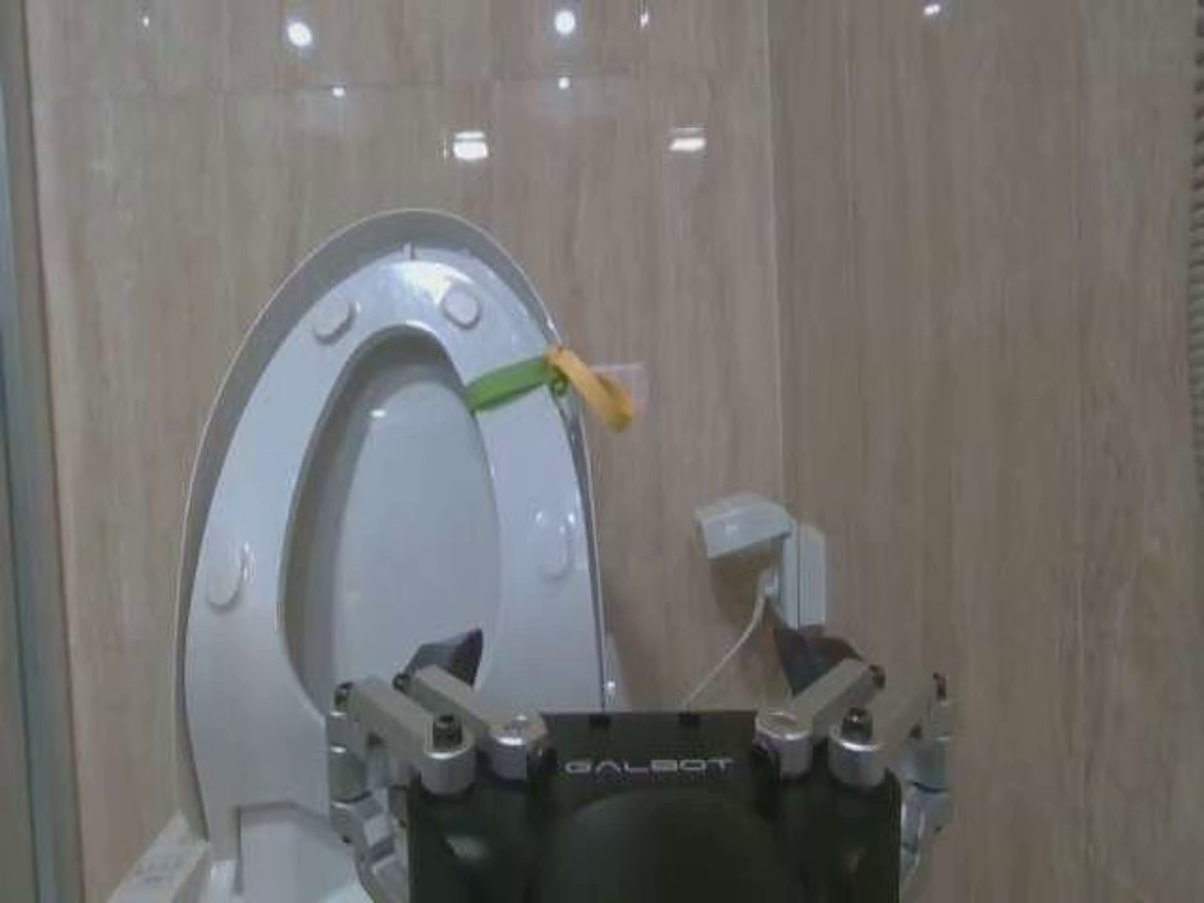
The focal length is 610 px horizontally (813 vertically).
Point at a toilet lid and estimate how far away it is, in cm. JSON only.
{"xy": [373, 522], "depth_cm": 62.3}
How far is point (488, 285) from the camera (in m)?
0.63
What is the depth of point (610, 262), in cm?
91.5
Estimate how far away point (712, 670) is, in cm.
92.5
